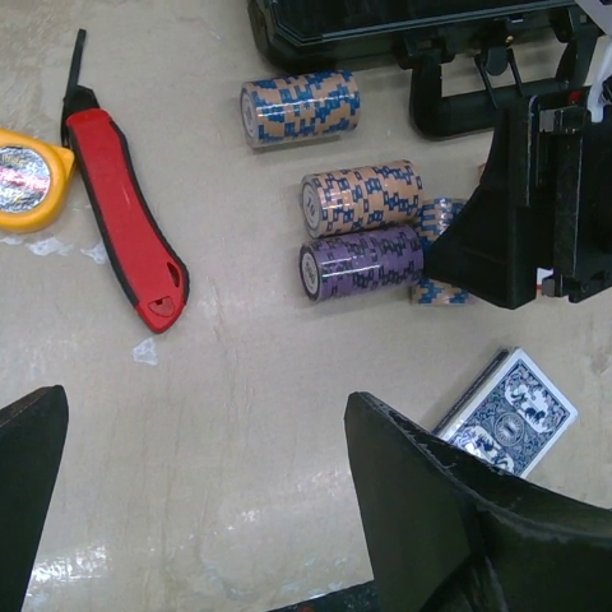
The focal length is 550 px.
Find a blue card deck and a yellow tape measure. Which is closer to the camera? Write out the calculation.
Blue card deck: pixel (513, 415), depth ~ 36.7 cm
Yellow tape measure: pixel (17, 175), depth ~ 31.8 cm
Depths: 31.8 < 36.7
Closer: yellow tape measure
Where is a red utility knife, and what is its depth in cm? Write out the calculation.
Location: (148, 267)
Edges: (69, 80), (172, 323)
Span in the image = sqrt((172 - 69)**2 + (323 - 80)**2) = 264 px
Actual span ~ 16.7 cm
Distance from the camera = focal length * actual span / span in the image = 550 * 16.7 / 264 = 34.8 cm
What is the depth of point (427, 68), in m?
0.349
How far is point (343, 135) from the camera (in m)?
0.376
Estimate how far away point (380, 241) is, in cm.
33.8
